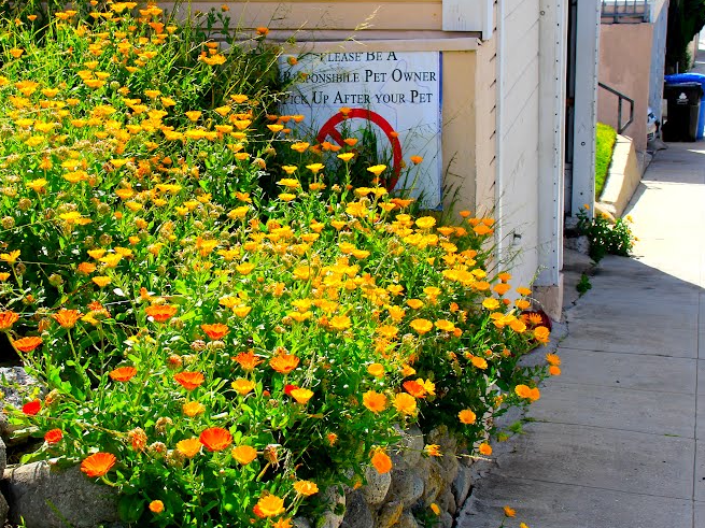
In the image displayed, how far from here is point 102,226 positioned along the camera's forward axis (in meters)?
3.83

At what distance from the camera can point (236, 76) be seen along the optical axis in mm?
5631

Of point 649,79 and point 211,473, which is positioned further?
point 649,79

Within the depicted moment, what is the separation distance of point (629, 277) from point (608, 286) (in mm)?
401

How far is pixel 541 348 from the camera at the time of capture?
25.9 feet

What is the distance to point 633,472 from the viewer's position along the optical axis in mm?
5697

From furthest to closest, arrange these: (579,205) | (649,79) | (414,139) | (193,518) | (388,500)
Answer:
(649,79) > (579,205) > (414,139) > (388,500) > (193,518)

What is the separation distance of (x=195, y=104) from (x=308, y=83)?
805 millimetres

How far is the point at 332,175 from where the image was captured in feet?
18.1

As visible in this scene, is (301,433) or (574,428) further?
(574,428)

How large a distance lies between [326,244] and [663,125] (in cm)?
1634

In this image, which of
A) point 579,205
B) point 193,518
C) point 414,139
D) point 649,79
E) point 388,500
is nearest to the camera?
point 193,518

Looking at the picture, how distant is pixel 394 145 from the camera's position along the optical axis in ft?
18.8

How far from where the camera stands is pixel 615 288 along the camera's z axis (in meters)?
9.79

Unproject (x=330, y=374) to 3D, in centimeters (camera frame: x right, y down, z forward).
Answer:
(-7, 36, 338)

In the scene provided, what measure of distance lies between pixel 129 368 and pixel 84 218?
3.23 feet

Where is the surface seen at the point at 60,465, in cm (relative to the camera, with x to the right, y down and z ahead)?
(-82, 57, 290)

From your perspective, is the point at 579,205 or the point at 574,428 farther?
the point at 579,205

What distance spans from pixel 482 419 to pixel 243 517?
2009 mm

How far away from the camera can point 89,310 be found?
134 inches

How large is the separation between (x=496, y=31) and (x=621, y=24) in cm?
1231

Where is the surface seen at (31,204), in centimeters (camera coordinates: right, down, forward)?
(-120, -22, 383)

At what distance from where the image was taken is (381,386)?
3.46 meters
